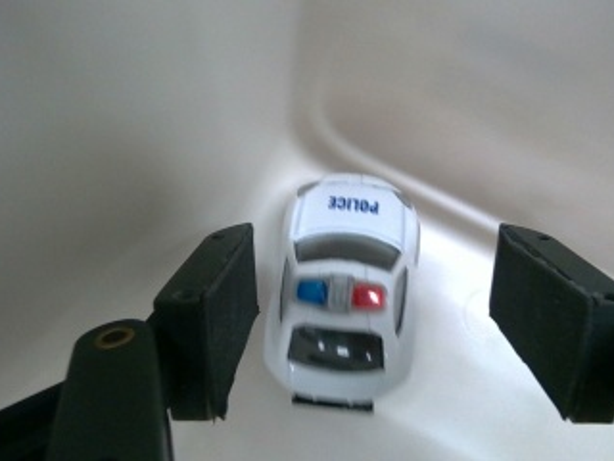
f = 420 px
**how far the spot at (x=311, y=156) from the spot at (x=398, y=394)
In cm, please. A rough figure will do.**
8 cm.

**The spot at (x=177, y=181) is how far from the camera (cm)? A rough figure will do.**
14 cm.

**What is the depth value of the spot at (x=448, y=404) (cm)? A rough figure will do.**
13 cm.

**How far into the scene is the spot at (x=311, y=156), counting from the camera (cm)? A rough figure will do.**
14 cm.

**What's the range from the camera to the spot at (x=400, y=417) (cm)? A rough figure will do.**
13 cm.

